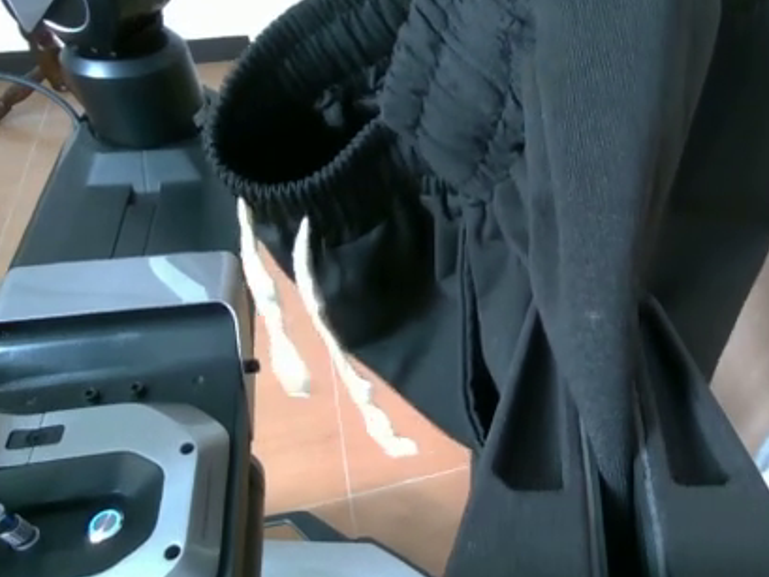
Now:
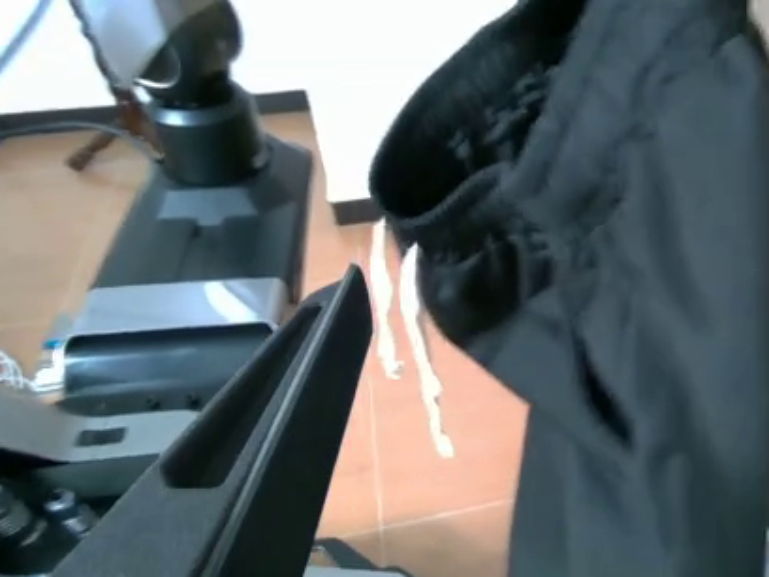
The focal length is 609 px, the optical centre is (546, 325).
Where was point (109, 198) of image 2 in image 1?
[32, 155]
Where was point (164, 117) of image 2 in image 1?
[82, 68]
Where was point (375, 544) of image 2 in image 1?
[344, 513]
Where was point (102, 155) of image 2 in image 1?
[19, 107]
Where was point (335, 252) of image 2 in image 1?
hidden
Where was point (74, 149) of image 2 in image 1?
out of view
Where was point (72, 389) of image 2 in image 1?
out of view
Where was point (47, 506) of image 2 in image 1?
out of view
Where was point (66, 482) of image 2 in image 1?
out of view
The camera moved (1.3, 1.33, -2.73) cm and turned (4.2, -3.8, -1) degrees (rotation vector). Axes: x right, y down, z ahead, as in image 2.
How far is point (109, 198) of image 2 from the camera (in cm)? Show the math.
In image 1: (32, 155)
Lens distortion: too large to triangulate
Estimated depth ≈ 214.5 cm
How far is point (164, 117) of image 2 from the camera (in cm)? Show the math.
In image 1: (82, 68)
Lens distortion: too large to triangulate
Estimated depth ≈ 48.6 cm
